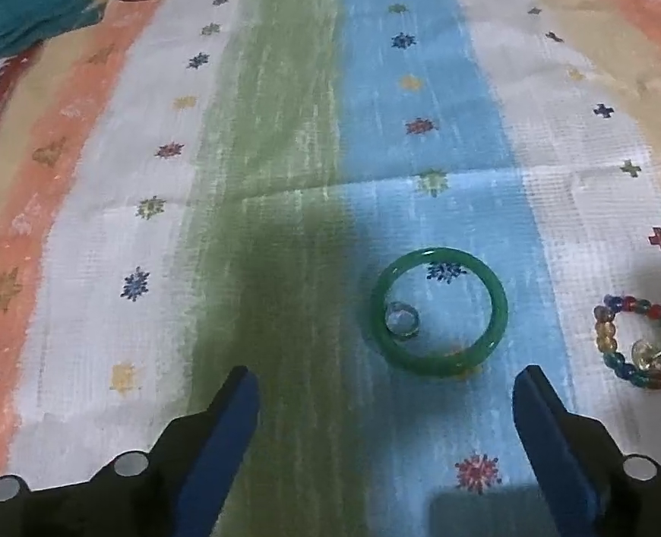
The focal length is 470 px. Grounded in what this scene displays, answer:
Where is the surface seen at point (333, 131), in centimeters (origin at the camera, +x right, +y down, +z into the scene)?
(0.1, -9.7, 32.2)

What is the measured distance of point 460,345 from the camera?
232 millimetres

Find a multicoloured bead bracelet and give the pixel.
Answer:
(649, 332)

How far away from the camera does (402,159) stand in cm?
30.0

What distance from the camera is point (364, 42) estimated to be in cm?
37.6

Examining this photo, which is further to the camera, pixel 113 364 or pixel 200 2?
pixel 200 2

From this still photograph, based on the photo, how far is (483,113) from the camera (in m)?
0.312

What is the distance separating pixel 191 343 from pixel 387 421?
113 mm

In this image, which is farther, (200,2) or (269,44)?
(200,2)

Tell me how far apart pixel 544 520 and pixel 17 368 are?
31.8cm

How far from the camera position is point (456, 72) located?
341mm

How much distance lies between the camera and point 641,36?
35.5 centimetres

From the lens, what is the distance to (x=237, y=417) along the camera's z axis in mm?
108

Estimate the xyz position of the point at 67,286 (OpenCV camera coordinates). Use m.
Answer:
(-0.178, 0.013, 0.279)

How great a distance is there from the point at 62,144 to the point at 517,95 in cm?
38.7

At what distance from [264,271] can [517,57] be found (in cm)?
27.5

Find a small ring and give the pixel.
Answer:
(402,320)

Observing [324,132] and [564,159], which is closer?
[564,159]

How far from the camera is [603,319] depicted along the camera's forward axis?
224 mm

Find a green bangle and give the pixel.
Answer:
[440,314]
